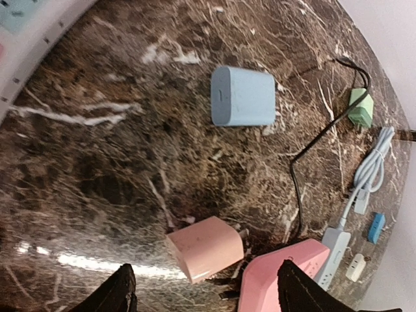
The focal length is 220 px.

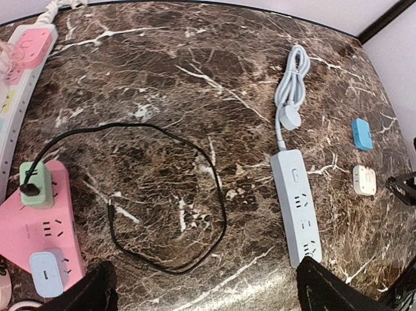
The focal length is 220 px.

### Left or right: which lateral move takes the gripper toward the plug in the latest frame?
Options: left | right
left

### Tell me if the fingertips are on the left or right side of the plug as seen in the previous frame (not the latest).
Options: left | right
left

